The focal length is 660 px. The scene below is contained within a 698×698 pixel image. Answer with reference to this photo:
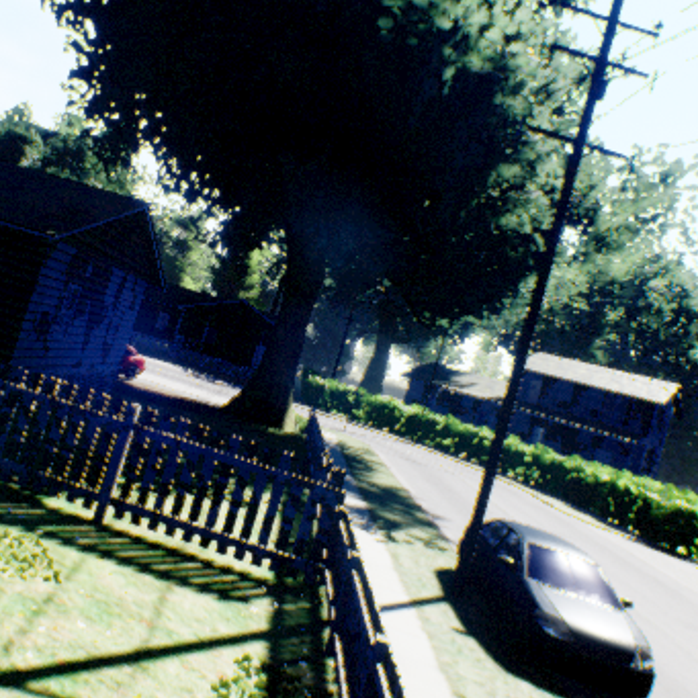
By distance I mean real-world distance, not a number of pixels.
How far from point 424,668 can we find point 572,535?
19115mm

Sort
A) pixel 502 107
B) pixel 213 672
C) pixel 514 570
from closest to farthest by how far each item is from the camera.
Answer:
pixel 213 672 → pixel 514 570 → pixel 502 107

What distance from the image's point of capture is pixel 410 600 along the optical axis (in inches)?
461

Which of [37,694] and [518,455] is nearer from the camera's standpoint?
[37,694]

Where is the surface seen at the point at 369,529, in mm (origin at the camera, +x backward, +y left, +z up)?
(-15931, -348, -4121)

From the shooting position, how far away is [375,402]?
48.8m

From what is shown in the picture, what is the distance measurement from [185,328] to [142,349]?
7155 mm

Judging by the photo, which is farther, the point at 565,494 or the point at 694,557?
the point at 565,494

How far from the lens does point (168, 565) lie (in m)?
9.59

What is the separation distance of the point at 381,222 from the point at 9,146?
5437 cm

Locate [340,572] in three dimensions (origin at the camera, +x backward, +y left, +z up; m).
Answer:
(-9.79, 0.20, -3.15)

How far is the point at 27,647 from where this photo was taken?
626cm

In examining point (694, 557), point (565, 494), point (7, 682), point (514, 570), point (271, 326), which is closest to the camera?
point (7, 682)

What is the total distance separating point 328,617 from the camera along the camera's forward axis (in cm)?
985

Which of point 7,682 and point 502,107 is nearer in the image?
point 7,682

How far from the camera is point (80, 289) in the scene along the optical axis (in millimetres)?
17634

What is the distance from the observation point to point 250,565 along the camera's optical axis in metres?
10.9

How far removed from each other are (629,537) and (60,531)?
27659 mm

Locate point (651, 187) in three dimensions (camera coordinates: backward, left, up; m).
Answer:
(-28.99, -12.26, 6.85)

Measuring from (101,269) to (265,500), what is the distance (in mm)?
8735

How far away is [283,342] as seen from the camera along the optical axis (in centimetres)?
3016

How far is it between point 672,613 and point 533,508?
12.4 m

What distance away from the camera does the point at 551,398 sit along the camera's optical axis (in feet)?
195
